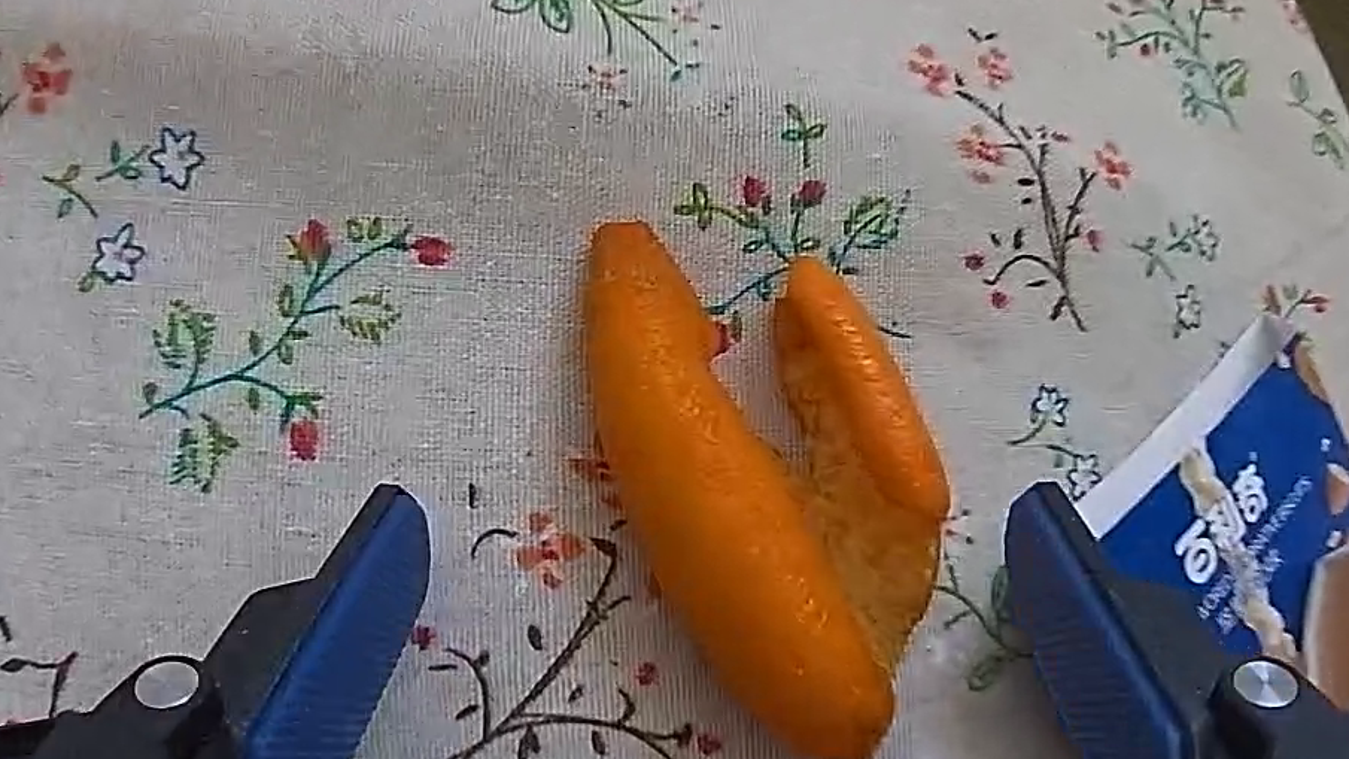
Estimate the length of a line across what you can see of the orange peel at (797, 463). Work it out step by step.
Real size ~ 4.3 cm
Endpoints: (638, 538), (916, 408)
Size in pixels = sqrt((916 - 638)**2 + (538 - 408)**2) = 307 px
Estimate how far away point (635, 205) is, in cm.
14.3
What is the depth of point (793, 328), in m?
0.137
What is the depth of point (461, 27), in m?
0.140
